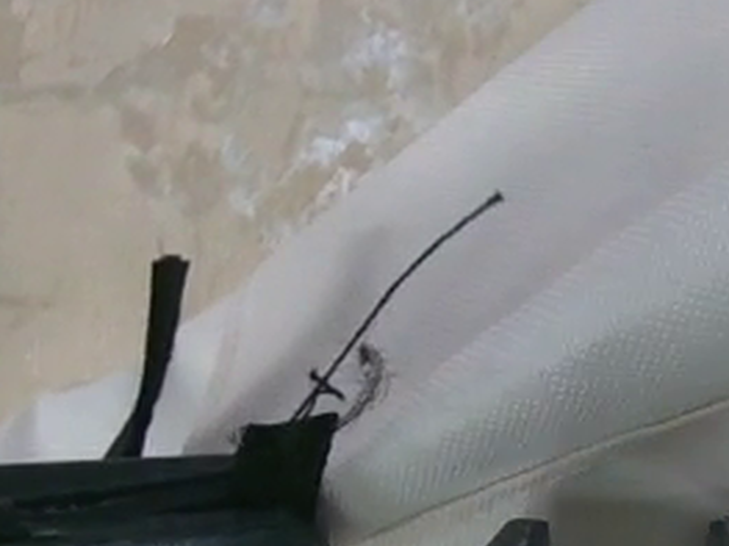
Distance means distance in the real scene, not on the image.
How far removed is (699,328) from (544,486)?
0.107 ft

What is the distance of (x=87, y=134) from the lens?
14.08 inches

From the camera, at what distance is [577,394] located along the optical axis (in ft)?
0.481

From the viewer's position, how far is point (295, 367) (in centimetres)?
20.4

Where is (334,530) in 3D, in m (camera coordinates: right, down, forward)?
(-0.004, 0.034, 0.160)

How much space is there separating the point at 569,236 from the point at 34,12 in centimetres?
24.4

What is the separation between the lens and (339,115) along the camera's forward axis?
302 mm

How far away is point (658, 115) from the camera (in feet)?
0.517

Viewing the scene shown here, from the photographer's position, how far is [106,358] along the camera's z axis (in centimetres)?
35.4

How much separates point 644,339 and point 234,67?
0.203 m

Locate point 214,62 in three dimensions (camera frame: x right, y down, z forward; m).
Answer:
(-0.035, -0.052, 0.328)

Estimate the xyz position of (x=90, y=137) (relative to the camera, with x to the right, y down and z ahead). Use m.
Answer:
(-0.071, -0.035, 0.357)

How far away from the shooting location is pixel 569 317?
0.147 meters

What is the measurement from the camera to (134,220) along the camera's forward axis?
0.347 meters

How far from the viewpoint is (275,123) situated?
31.5 centimetres
